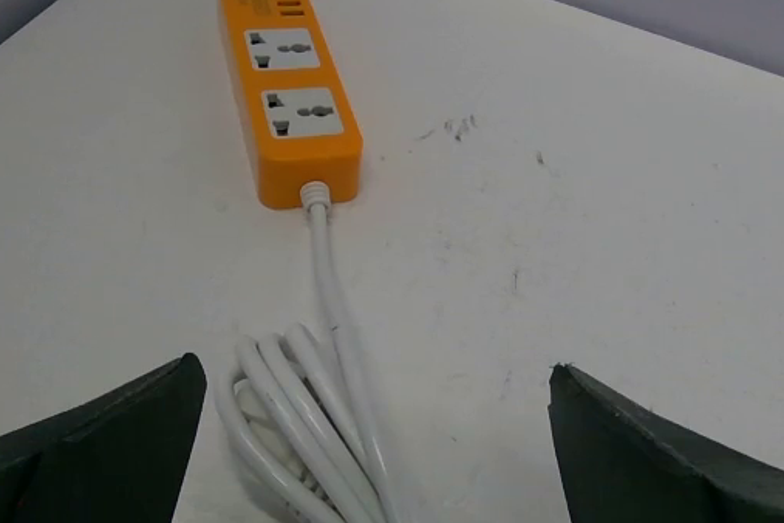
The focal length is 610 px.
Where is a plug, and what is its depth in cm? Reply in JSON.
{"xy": [302, 136], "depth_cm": 27.7}
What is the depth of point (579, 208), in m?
0.323
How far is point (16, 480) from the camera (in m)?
0.078
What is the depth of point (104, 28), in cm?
34.5
